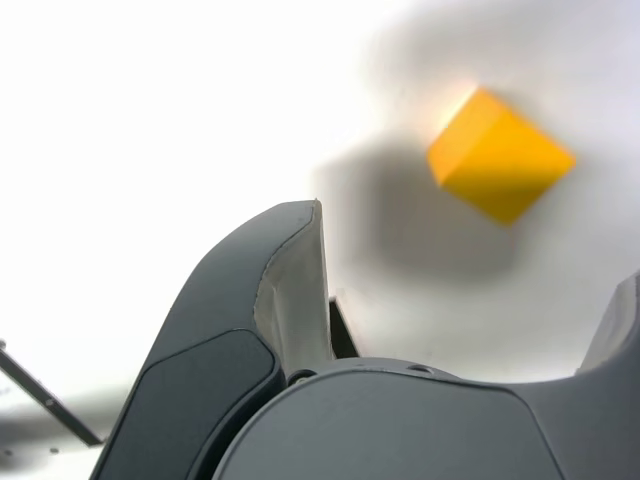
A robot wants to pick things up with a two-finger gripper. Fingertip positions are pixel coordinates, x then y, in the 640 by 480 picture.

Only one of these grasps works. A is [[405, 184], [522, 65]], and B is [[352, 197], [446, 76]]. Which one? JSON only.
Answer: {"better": "A", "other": "misses"}

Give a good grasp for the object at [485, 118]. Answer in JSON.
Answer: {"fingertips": [[443, 213], [546, 78]]}

